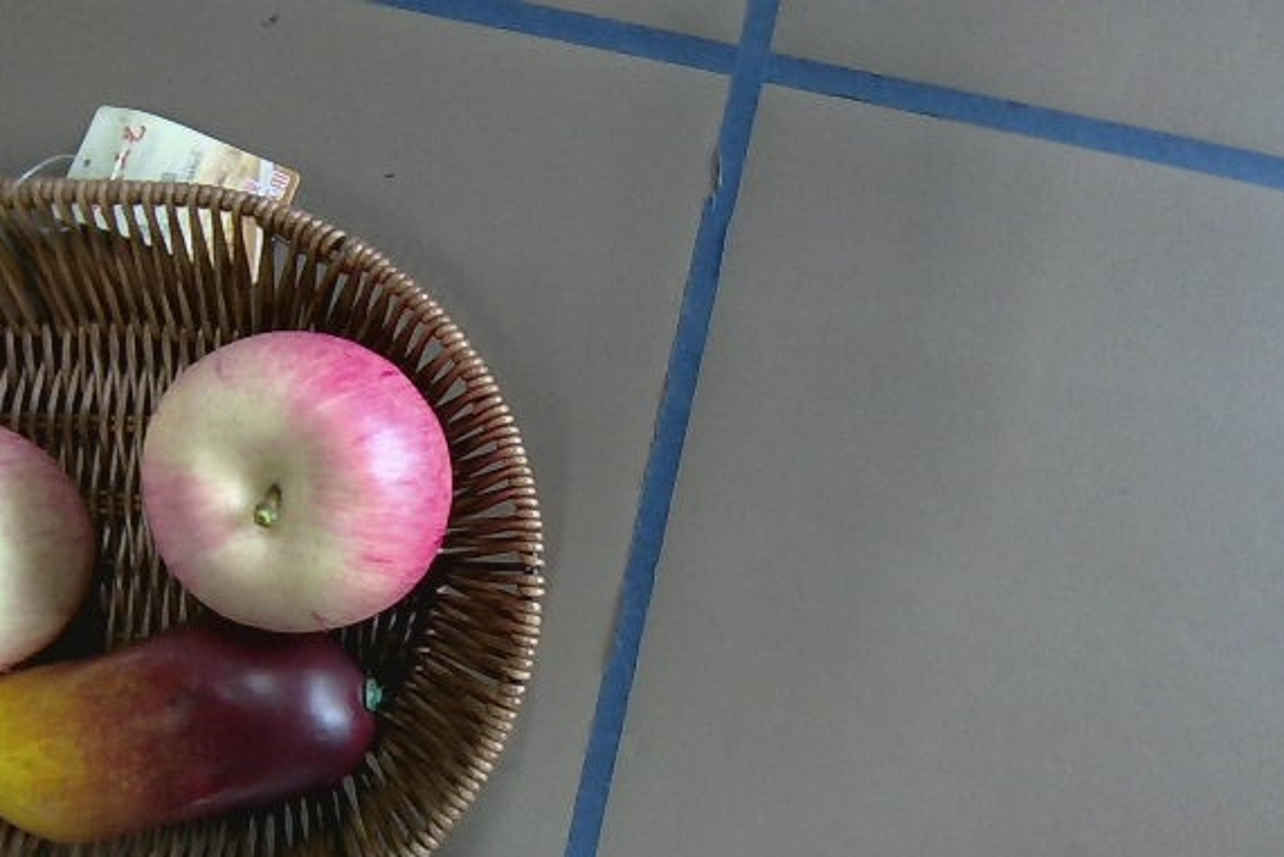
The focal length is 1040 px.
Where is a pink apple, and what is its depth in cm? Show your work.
Position in the image: (293, 455)
Opposite edges: (142, 481), (450, 481)
Apparent span = 450 − 142 = 308 px
Actual span ≈ 7.9 cm
Depth = focal length × actual span / apparent span = 1040 × 7.9 / 308 = 26.7 cm
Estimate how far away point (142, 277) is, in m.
0.322
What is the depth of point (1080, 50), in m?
0.340
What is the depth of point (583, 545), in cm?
34.5
